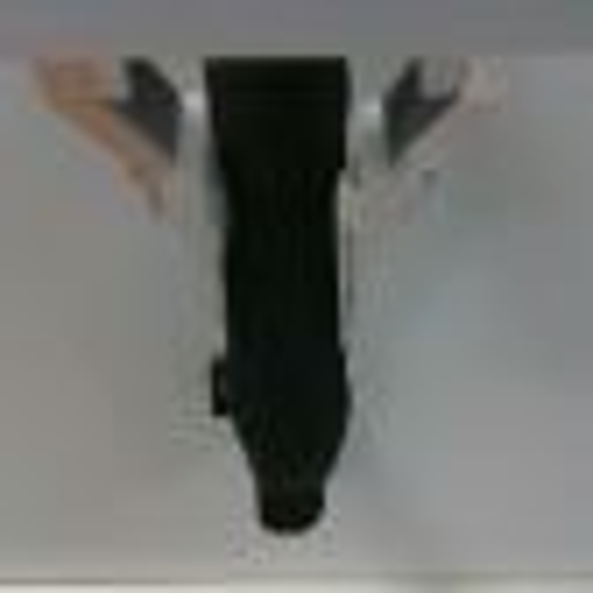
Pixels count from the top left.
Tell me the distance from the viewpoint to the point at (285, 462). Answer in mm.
184 mm, roughly.
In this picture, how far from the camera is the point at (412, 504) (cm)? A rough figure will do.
28 cm, roughly.
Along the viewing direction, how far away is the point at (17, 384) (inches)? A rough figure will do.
10 in from the camera.
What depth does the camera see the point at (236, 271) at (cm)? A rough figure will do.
Close to 17 cm.
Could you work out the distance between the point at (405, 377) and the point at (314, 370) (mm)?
~89 mm
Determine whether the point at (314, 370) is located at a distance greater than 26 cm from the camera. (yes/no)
No.
